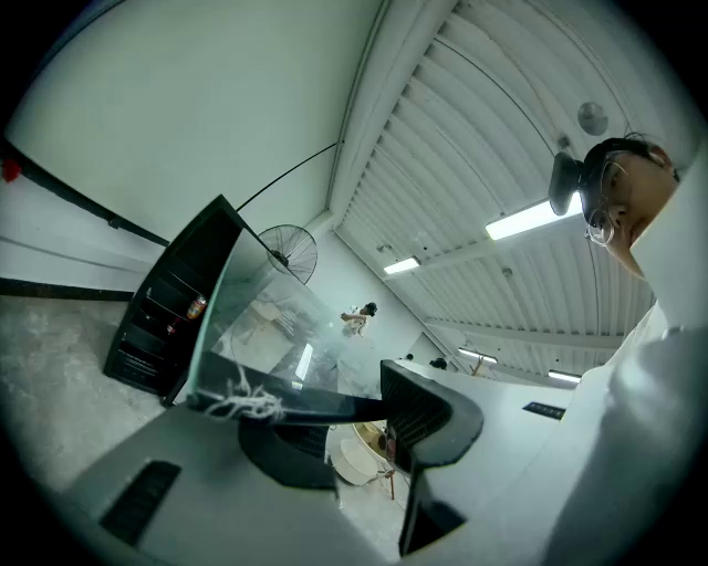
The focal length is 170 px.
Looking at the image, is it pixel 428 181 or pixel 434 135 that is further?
pixel 428 181

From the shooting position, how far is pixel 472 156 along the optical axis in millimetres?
1124

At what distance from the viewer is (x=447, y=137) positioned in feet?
3.771

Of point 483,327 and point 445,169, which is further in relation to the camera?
point 483,327

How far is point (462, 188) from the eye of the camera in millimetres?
1455

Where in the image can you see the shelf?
(166,300)

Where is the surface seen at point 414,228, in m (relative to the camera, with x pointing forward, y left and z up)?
(2.485, -0.935, 0.867)

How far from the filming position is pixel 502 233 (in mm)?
1193

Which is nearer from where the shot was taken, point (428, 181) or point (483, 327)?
point (428, 181)

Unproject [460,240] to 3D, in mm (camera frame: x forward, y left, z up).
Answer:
(1991, -1419, 573)

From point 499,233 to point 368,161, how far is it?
6.175 ft

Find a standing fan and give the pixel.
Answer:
(294,252)

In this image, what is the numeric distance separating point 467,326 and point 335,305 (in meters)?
2.963

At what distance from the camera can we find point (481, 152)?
40.71 inches

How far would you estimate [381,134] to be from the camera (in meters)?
1.576

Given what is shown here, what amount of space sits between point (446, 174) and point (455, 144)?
346 mm

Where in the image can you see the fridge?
[155,321]

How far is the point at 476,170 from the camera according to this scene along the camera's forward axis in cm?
120.5

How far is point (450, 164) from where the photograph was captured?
1.346m

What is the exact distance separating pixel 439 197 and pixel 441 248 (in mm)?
842
